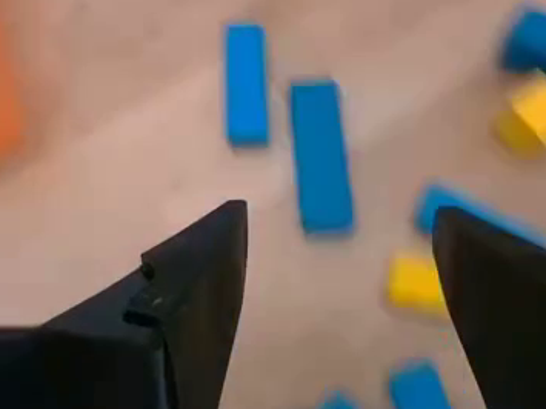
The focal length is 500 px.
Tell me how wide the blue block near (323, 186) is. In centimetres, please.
2.9 centimetres
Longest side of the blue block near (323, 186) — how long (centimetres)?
9.0 centimetres
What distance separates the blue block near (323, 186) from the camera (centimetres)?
28.3 centimetres
